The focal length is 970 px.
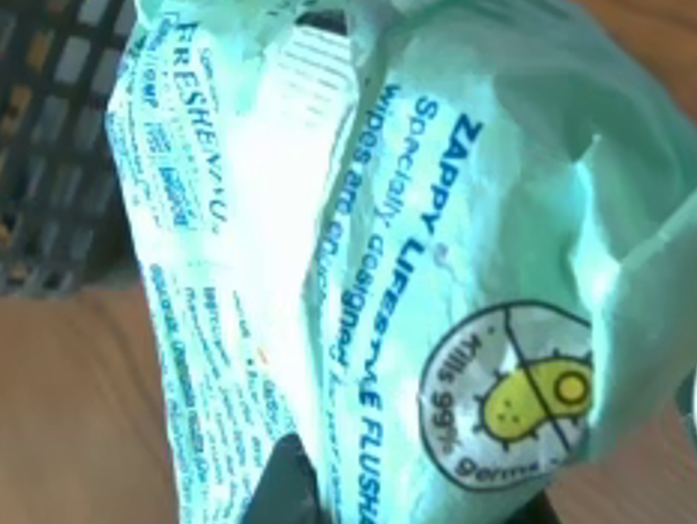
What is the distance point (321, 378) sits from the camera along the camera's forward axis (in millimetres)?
72

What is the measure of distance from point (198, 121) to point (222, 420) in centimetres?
3.1

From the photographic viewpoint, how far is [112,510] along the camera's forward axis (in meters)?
0.59

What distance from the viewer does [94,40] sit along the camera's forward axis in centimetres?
53.9

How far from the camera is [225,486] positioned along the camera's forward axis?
0.333 feet

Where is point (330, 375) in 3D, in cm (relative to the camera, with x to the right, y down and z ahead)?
(-0.1, 0.8, 7.1)

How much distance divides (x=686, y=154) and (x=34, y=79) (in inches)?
19.92

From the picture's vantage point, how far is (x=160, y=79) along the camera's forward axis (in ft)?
0.29

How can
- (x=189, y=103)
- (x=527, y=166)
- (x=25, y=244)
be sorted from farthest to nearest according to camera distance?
(x=25, y=244) → (x=189, y=103) → (x=527, y=166)

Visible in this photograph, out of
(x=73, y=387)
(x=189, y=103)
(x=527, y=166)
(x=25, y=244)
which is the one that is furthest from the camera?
(x=73, y=387)

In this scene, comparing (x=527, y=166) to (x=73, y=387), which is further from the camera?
(x=73, y=387)

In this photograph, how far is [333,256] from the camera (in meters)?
0.07

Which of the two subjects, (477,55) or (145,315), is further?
(145,315)

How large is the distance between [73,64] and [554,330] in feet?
1.69

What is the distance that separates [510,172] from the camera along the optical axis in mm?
64

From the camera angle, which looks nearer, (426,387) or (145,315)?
(426,387)

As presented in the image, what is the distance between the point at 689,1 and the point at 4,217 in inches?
15.77

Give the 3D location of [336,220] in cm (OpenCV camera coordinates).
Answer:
(-0.1, -0.3, 7.0)

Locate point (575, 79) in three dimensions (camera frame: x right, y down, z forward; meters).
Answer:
(0.017, -0.014, 0.071)

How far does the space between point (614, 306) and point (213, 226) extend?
0.04 meters

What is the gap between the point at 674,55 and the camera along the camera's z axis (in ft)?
1.07

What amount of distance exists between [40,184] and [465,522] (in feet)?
1.74

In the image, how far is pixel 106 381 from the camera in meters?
0.64
